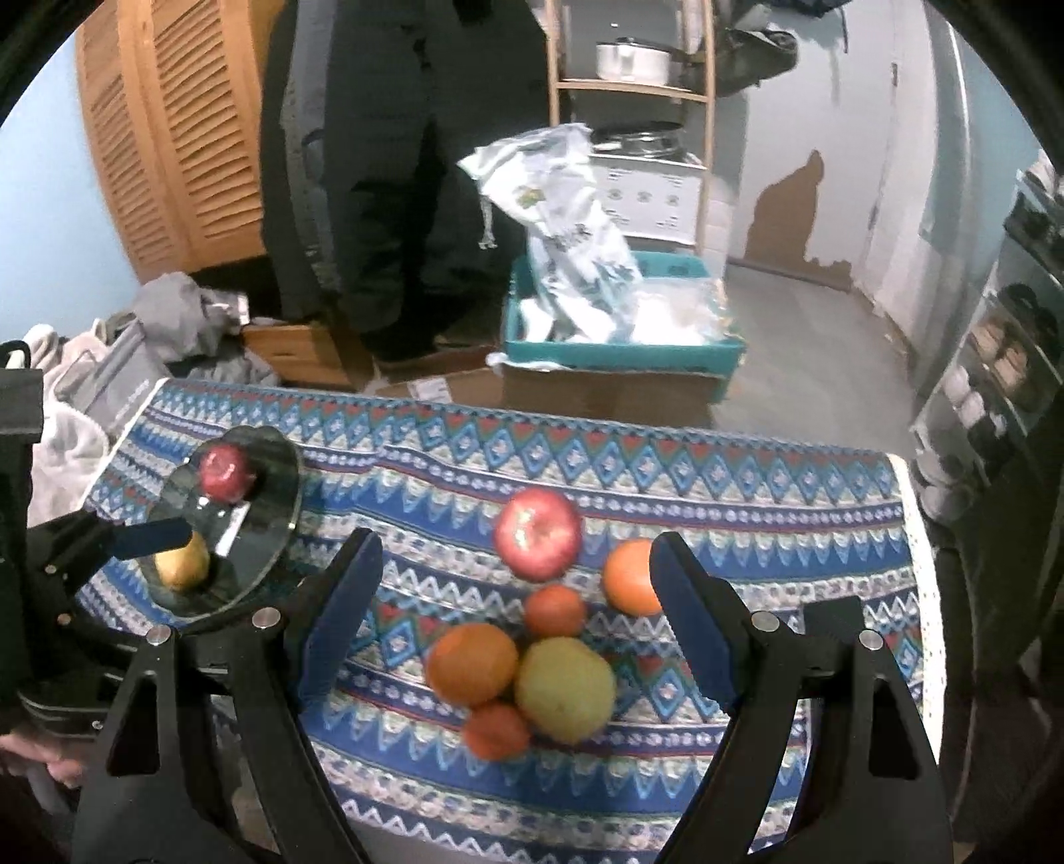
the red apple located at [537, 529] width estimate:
6.6cm
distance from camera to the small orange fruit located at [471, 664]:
23.1cm
